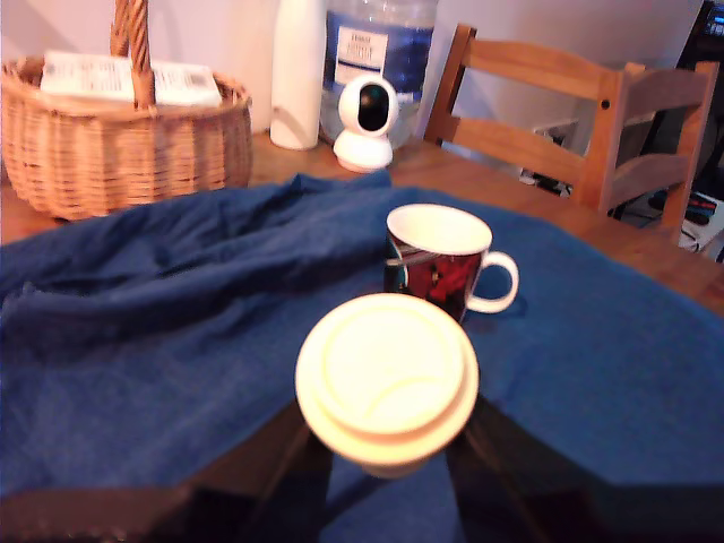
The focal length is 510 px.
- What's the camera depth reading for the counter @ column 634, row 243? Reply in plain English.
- The estimated depth of the counter @ column 634, row 243 from the camera is 60.8 cm.
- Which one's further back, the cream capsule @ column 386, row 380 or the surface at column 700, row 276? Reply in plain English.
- Between the cream capsule @ column 386, row 380 and the surface at column 700, row 276, the object deeper in the scene is the surface at column 700, row 276.
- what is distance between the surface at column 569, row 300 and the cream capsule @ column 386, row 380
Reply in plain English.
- The surface at column 569, row 300 and the cream capsule @ column 386, row 380 are 39.5 cm apart.
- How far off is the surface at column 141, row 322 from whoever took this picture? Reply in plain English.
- The camera sees the surface at column 141, row 322 at a depth of 33.4 cm.
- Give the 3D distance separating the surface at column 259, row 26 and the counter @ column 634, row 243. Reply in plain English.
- The surface at column 259, row 26 and the counter @ column 634, row 243 sit about 55.2 cm from each other.
